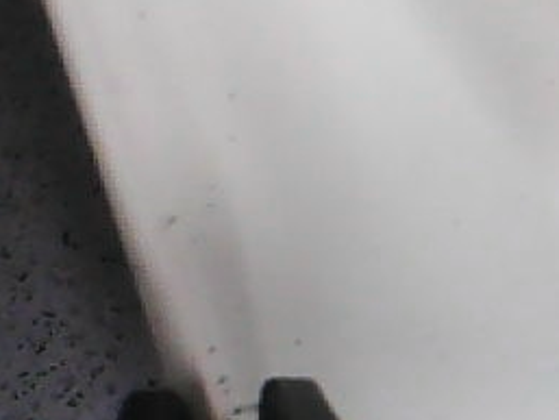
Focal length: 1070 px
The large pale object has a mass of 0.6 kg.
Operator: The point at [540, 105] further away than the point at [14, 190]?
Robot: No
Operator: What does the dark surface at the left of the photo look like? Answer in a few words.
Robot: Dark grey with black speckles
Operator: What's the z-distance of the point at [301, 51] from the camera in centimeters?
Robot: It's roughly 14.3 cm from the lens.
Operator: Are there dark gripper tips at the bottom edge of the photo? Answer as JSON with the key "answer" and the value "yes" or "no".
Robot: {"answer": "yes"}
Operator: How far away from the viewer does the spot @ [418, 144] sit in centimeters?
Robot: The spot @ [418, 144] sits about 14.6 cm away.
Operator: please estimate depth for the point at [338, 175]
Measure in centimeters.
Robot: Around 14.4 cm.
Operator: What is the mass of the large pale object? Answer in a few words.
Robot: 0.6 kg
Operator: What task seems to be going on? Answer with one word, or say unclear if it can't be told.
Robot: Unclear
